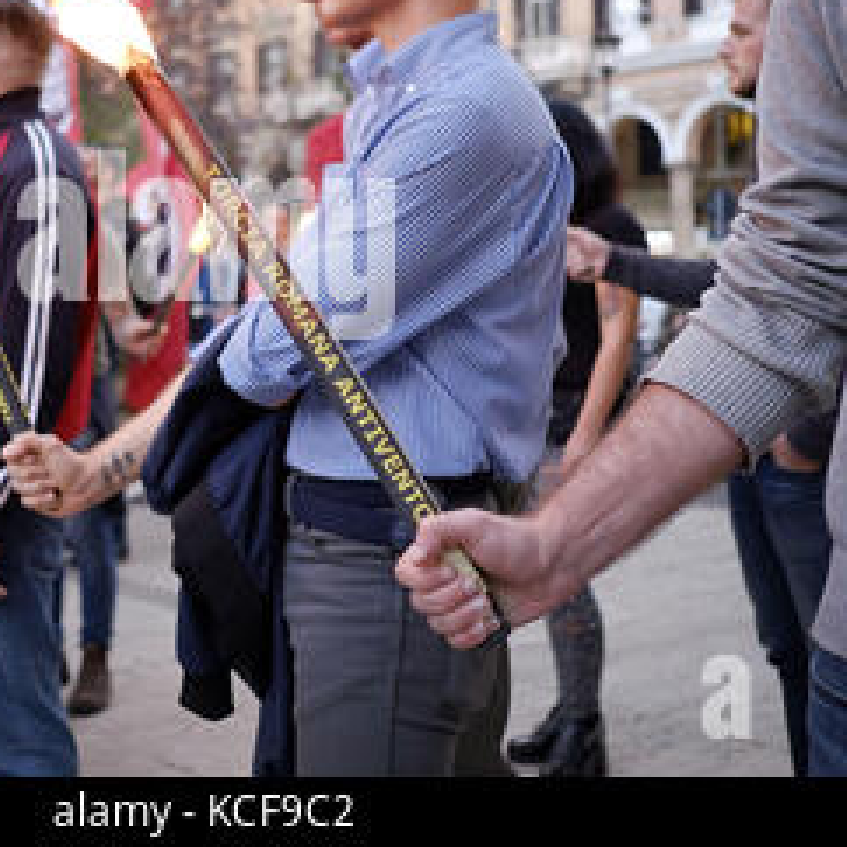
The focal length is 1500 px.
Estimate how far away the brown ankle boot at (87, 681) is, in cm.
513.9
